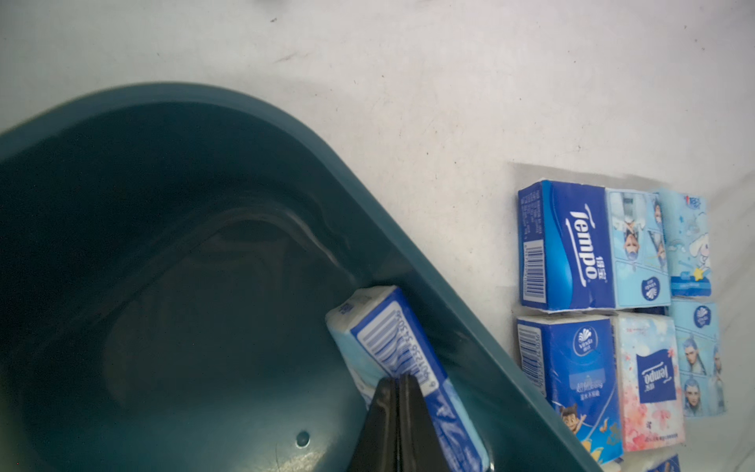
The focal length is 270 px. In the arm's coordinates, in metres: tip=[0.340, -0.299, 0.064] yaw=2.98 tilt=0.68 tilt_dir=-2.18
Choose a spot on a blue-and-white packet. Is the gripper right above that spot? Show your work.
Blue-and-white packet: pixel (393, 339)
Where the gripper would land: (362, 352)
Offset right in the picture ~ 0.000 m
Offset up in the picture ~ 0.016 m
Picture right, in the arm's axes = (cos(yaw), sin(yaw)) = (cos(2.98), sin(2.98)) = (-0.987, 0.161)
Picture up, in the arm's axes = (-sin(yaw), cos(yaw)) = (-0.161, -0.987)
Move = offset right * picture right + offset up * picture up = 0.000 * (-0.987, 0.161) + 0.016 * (-0.161, -0.987) = (-0.003, -0.016) m
Goal = tip + move = (0.340, -0.299) + (-0.003, -0.016) = (0.337, -0.315) m
Distance to move = sqrt((-0.003)**2 + (-0.016)**2) = 0.016 m
Lined up (within 0.02 m)? 0.016 < 0.02, so yes
